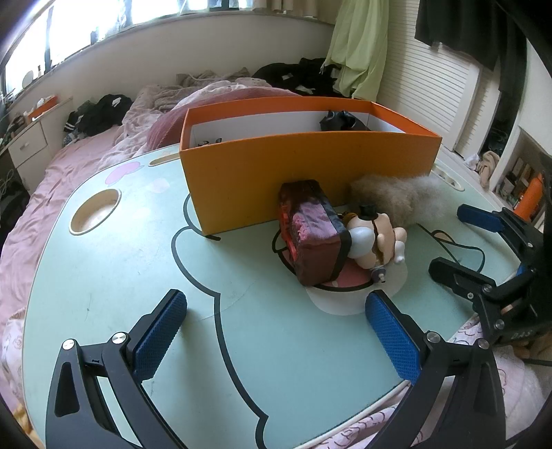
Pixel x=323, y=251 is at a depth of 4.1 in.
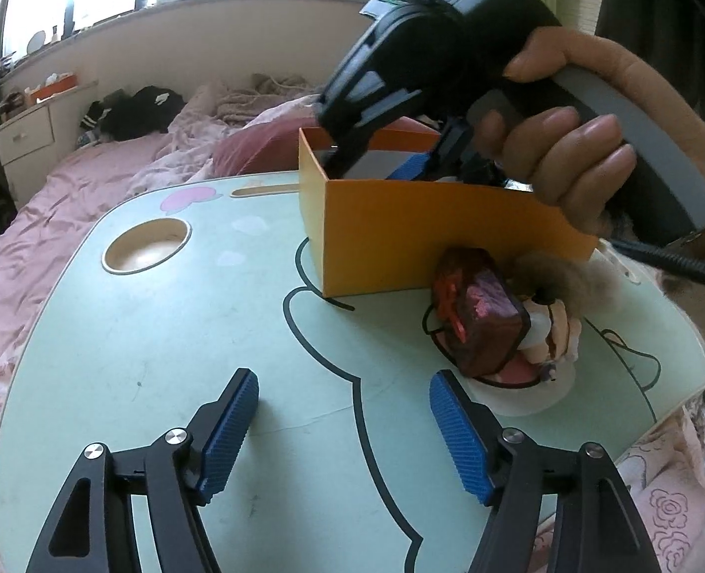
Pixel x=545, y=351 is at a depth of 5.3 in.
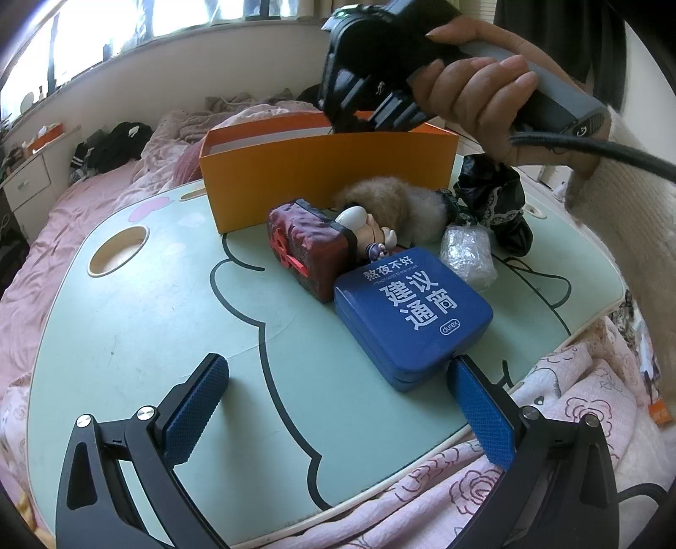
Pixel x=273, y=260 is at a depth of 7.1 in.
